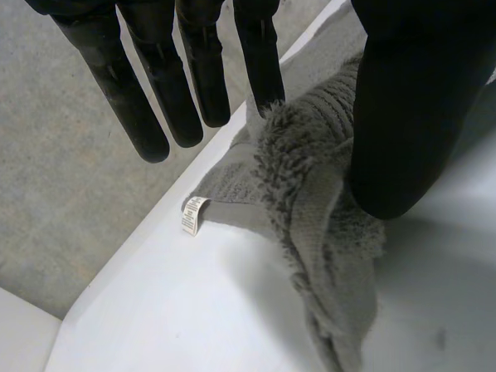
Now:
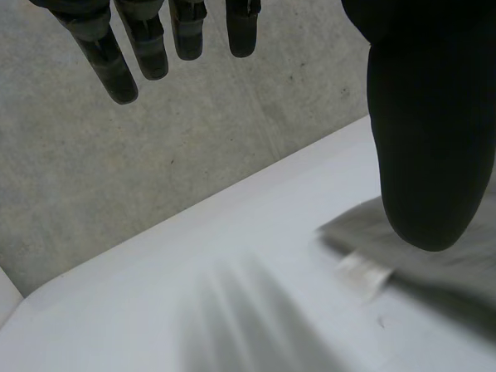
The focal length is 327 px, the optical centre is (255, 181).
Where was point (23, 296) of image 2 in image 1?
[61, 319]
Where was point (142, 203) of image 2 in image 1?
[135, 188]
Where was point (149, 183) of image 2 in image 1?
[133, 164]
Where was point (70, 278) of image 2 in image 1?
[97, 283]
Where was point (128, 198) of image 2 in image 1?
[119, 188]
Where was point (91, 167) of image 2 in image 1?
[69, 171]
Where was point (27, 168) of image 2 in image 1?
[5, 196]
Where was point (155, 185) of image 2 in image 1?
[140, 165]
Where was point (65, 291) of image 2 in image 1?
[97, 293]
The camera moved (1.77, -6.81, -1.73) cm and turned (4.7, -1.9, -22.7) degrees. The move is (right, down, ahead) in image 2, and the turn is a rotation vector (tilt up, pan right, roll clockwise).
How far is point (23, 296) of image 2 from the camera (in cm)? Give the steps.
Match in image 1: (61, 319)
Lens distortion: small
Without the rotation = (61, 319) rotated by (-4.7, 1.9, 22.7) degrees = (27, 262)
Shift in y = 262 - 296 = -34 px
Pixels from centre = 262 - 181 = 81 px
Depth = (focal length * move down - pixels from centre * move ahead) / shift = (327 * (-6.81) - 81 * (-1.73)) / (-34) = (-2226.87 - (-140.13)) / (-34) = -2086.74 / (-34) = 61.4 cm
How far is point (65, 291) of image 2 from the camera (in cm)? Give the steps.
Match in image 1: (97, 293)
Lens distortion: small
Without the rotation = (97, 293) rotated by (-4.7, 1.9, 22.7) degrees = (70, 252)
Shift in y = 252 - 291 = -39 px
Pixels from centre = 252 - 181 = 71 px
Depth = (focal length * move down - pixels from centre * move ahead) / shift = (327 * (-6.81) - 71 * (-1.73)) / (-39) = (-2226.87 - (-122.83)) / (-39) = -2104.04 / (-39) = 53.9 cm
